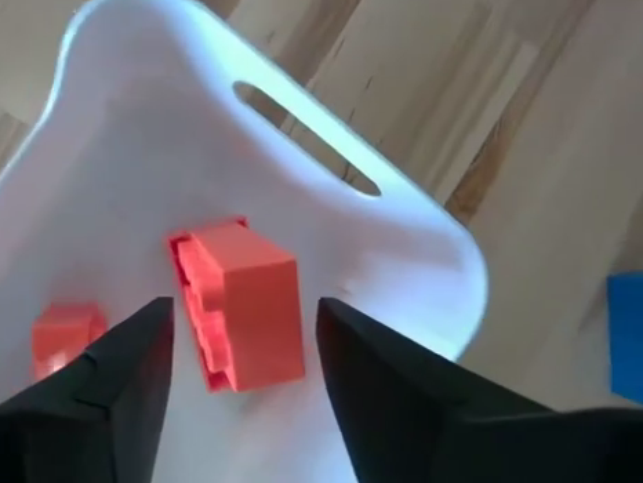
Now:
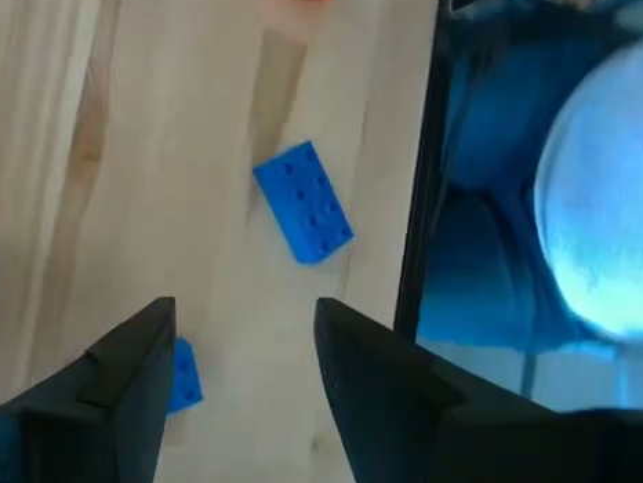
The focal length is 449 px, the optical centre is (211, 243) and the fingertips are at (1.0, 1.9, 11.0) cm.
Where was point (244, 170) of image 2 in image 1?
[599, 276]
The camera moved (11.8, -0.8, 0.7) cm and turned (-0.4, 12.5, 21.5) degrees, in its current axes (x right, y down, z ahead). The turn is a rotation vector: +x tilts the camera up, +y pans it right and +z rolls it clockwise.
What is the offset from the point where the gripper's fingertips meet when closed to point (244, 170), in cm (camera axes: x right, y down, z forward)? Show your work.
Match in image 1: (599, 276)
Lens distortion: small
With the camera's turn undone = (599, 276) rotated by (0.4, -12.5, -21.5) degrees = (442, 161)
Shift in x = 442 − 244 = 198 px
Pixels from centre = 442 − 211 = 231 px
Depth = (focal length × move right − pixels from centre × move ahead) / shift = (449 × 11.8 − 231 × 0.7) / 198 = (5298.2 − 161.7) / 198 = 5136.5 / 198 = 25.9 cm
Right of the camera = (x − centre x) × depth / focal length = (244 − 211) × 25.9 / 449 = 1.9 cm
Down from the camera = (y − centre y) × depth / focal length = (170 − 243) × 25.9 / 449 = -4.2 cm
From the fingertips = (right, down, depth) − fingertips = (1.9, -4.2, 25.9) − (1.0, 1.9, 11.0) = (0.9, -6.1, 14.9) cm
Between the fingers? no
